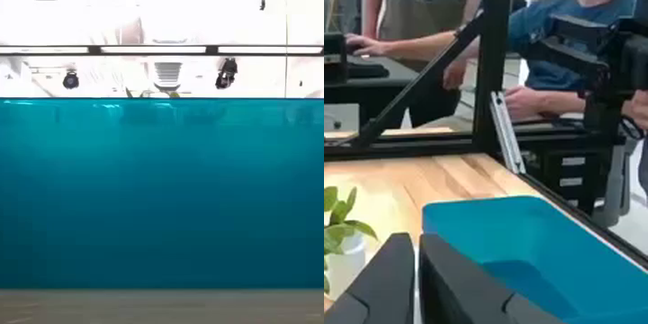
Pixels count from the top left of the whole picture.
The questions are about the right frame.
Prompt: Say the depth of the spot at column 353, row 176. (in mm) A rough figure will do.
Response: 678 mm

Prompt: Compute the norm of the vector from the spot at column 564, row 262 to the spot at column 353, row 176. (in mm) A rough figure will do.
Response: 362 mm

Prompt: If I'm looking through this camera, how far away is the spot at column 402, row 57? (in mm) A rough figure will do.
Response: 1243 mm

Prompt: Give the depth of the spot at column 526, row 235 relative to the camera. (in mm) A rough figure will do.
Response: 500 mm

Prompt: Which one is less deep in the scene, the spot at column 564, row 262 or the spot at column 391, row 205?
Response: The spot at column 564, row 262

